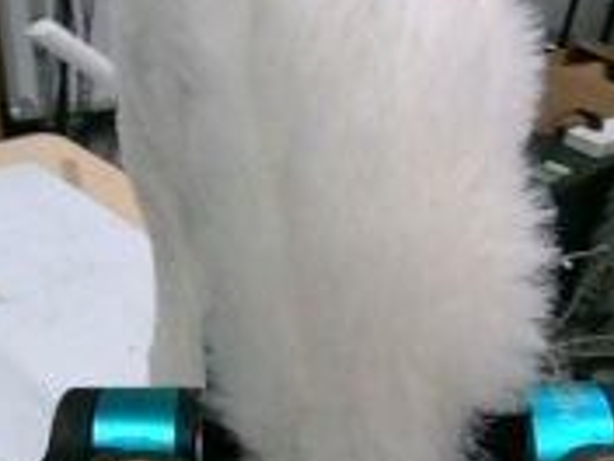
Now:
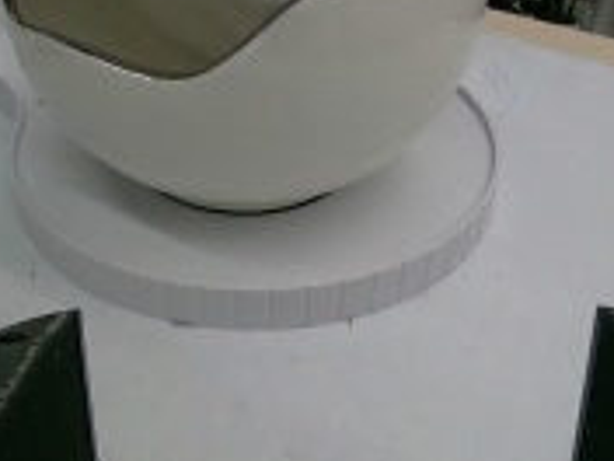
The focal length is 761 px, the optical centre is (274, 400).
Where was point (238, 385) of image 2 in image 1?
out of view
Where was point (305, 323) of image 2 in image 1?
out of view
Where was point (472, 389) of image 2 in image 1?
out of view
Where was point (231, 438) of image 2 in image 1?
out of view
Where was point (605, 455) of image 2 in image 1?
on the gripper
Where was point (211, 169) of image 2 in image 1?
out of view
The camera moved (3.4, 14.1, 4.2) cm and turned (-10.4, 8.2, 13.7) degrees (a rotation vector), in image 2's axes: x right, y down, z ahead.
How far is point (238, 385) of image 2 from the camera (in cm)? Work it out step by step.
In image 1: out of view, so can't triangulate
Depth by eye: about 20.6 cm
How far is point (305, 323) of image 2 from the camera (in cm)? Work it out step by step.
In image 1: out of view, so can't triangulate
Depth by eye: about 21.9 cm
